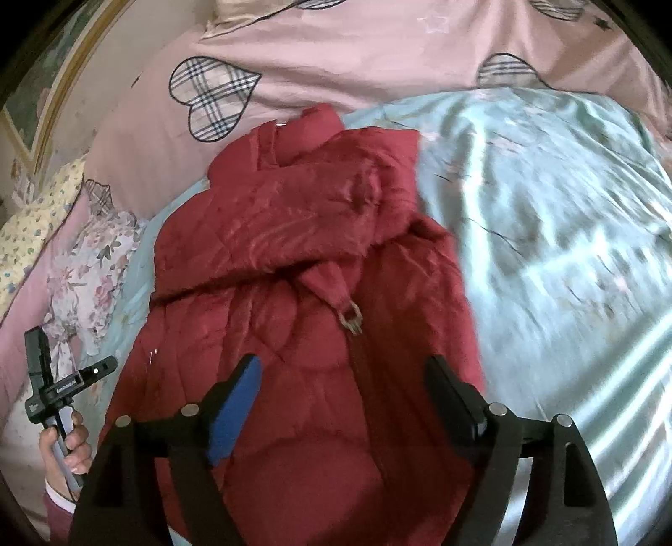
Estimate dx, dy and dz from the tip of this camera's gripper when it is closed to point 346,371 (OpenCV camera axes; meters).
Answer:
(0.003, 0.025, 0.057)

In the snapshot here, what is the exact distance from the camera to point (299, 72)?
33.6cm

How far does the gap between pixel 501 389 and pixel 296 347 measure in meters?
0.167

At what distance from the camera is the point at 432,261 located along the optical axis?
0.654 ft

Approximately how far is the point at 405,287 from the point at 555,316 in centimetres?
13.2

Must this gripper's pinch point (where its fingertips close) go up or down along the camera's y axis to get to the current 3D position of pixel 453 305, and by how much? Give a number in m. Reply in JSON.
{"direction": "up", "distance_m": 0.025}

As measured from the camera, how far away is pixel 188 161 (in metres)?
0.468

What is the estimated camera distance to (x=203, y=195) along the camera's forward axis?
13.22 inches

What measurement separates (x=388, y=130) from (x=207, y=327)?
0.338 m

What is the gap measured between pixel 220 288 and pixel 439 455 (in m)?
0.303

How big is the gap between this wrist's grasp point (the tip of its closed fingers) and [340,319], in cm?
8.6

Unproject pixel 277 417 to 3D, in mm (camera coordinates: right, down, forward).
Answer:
(-49, 101, 180)

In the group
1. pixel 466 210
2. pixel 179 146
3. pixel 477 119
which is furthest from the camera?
pixel 179 146

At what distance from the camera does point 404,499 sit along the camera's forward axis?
108 millimetres

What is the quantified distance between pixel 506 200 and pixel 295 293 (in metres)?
0.251

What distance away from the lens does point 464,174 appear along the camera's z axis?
0.266 metres

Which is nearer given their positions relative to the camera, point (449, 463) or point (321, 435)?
point (449, 463)

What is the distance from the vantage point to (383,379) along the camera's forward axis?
0.548ft

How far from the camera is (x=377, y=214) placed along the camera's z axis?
0.249m

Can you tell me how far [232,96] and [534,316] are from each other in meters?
0.568

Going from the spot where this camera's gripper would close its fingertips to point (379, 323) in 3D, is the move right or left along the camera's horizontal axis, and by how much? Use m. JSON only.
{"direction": "right", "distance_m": 0.028}

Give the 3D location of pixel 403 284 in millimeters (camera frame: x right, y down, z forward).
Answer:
(49, -3, 198)

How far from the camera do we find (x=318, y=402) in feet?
0.577

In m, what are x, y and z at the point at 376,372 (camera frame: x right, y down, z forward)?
(0.025, 0.059, 0.173)

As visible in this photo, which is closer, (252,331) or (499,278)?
(499,278)

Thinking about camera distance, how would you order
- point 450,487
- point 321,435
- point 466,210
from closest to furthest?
point 450,487, point 321,435, point 466,210

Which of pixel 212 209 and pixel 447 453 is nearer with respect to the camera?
pixel 447 453
